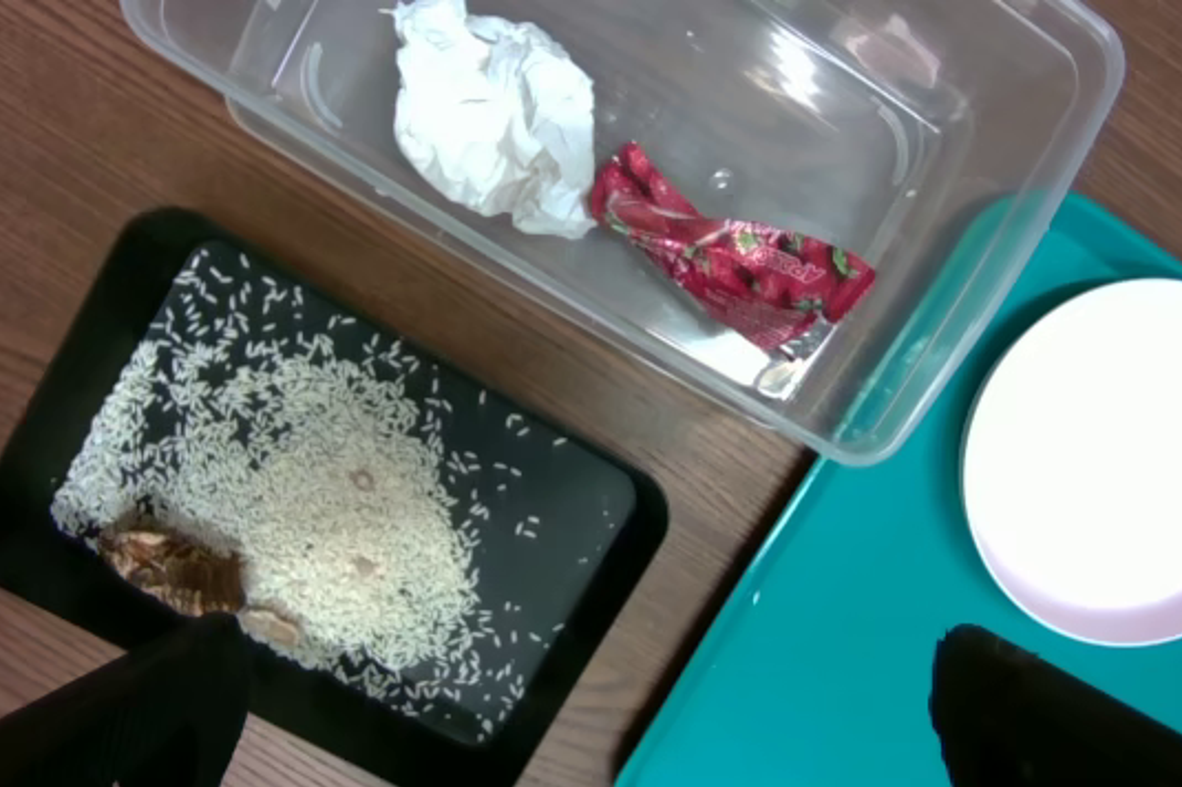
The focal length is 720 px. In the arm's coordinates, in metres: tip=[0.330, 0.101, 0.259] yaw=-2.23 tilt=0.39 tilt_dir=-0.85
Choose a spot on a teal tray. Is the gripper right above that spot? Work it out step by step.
Teal tray: at (792, 717)
Spot straight below the gripper: (552, 428)
Gap right in the image ~ 0.129 m
Gap up in the image ~ -0.153 m
Image right, in the arm's axes = (cos(yaw), sin(yaw)) = (cos(-2.23), sin(-2.23)) = (-0.612, -0.790)
Image up, in the arm's axes = (-sin(yaw), cos(yaw)) = (0.790, -0.612)
Move = gap right * image right + gap up * image up = 0.129 * (-0.612, -0.790) + (-0.153) * (0.790, -0.612) = (-0.200, -0.008) m
Goal = tip + move = (0.330, 0.101) + (-0.200, -0.008) = (0.130, 0.093) m
Distance to move = sqrt((-0.200)**2 + (-0.008)**2) = 0.200 m
Lined up (within 0.02 m)? 0.200 >= 0.02, so no
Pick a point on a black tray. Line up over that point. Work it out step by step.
Black tray: at (571, 575)
Spot straight below the gripper: (552, 428)
Gap right in the image ~ 0.011 m
Gap up in the image ~ -0.076 m
Image right, in the arm's axes = (cos(yaw), sin(yaw)) = (cos(-2.23), sin(-2.23)) = (-0.612, -0.790)
Image up, in the arm's axes = (-sin(yaw), cos(yaw)) = (0.790, -0.612)
Move = gap right * image right + gap up * image up = 0.011 * (-0.612, -0.790) + (-0.076) * (0.790, -0.612) = (-0.067, 0.038) m
Goal = tip + move = (0.330, 0.101) + (-0.067, 0.038) = (0.263, 0.139) m
Distance to move = sqrt((-0.067)**2 + 0.038**2) = 0.077 m
Lined up before the move (within 0.02 m)? 0.077 >= 0.02, so no
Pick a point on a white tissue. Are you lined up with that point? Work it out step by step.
White tissue: at (495, 89)
Spot straight below the gripper: (552, 428)
Gap right in the image ~ -0.026 m
Gap up in the image ~ 0.149 m
Image right, in the arm's axes = (cos(yaw), sin(yaw)) = (cos(-2.23), sin(-2.23)) = (-0.612, -0.790)
Image up, in the arm's axes = (-sin(yaw), cos(yaw)) = (0.790, -0.612)
Move = gap right * image right + gap up * image up = -0.026 * (-0.612, -0.790) + 0.149 * (0.790, -0.612) = (0.134, -0.071) m
Goal = tip + move = (0.330, 0.101) + (0.134, -0.071) = (0.464, 0.030) m
Distance to move = sqrt(0.134**2 + (-0.071)**2) = 0.152 m
Lined up (within 0.02 m)? 0.152 >= 0.02, so no
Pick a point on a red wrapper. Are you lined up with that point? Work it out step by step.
Red wrapper: at (772, 279)
Spot straight below the gripper: (552, 428)
Gap right in the image ~ 0.092 m
Gap up in the image ~ 0.070 m
Image right, in the arm's axes = (cos(yaw), sin(yaw)) = (cos(-2.23), sin(-2.23)) = (-0.612, -0.790)
Image up, in the arm's axes = (-sin(yaw), cos(yaw)) = (0.790, -0.612)
Move = gap right * image right + gap up * image up = 0.092 * (-0.612, -0.790) + 0.070 * (0.790, -0.612) = (-0.001, -0.116) m
Goal = tip + move = (0.330, 0.101) + (-0.001, -0.116) = (0.329, -0.015) m
Distance to move = sqrt((-0.001)**2 + (-0.116)**2) = 0.116 m
Lined up (within 0.02 m)? 0.116 >= 0.02, so no
